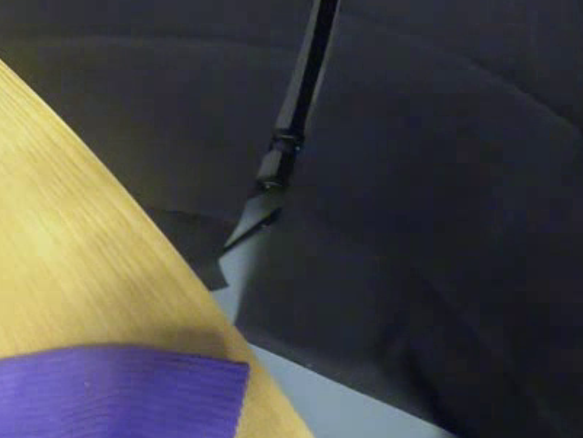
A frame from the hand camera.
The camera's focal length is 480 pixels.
[request] From the camera's point of view, which is nearer: pixel <138, 26> or pixel <21, 333>?
[reply] pixel <21, 333>
[request] how far away is pixel <217, 159> from the camera in this shot
[reply] 60.8 centimeters
[request] how much behind pixel <371, 296> is pixel <316, 393>
[reply] 15.9 centimeters
[request] How far does the camera sit from pixel <480, 299>?
[reply] 68.4 centimeters
